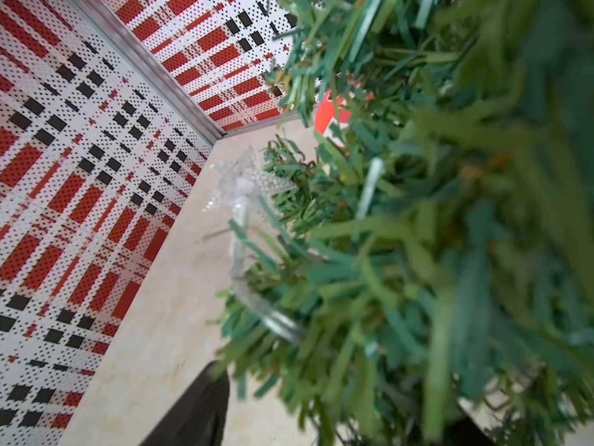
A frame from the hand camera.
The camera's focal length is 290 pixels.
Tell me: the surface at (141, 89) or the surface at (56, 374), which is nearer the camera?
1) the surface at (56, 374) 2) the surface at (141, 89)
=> 1
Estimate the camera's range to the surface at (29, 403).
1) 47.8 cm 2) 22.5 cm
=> 1
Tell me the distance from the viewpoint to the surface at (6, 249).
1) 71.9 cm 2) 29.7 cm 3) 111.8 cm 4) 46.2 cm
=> 4
